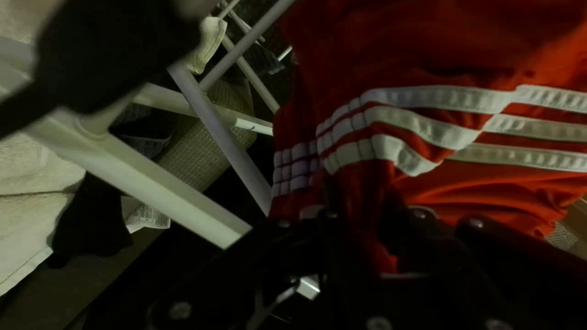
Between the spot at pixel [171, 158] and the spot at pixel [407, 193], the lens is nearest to the spot at pixel [407, 193].
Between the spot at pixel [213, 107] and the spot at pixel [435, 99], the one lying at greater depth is the spot at pixel [213, 107].
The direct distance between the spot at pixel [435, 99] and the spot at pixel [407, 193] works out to 0.044 m.
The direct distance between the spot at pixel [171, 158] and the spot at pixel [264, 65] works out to 0.260 m.
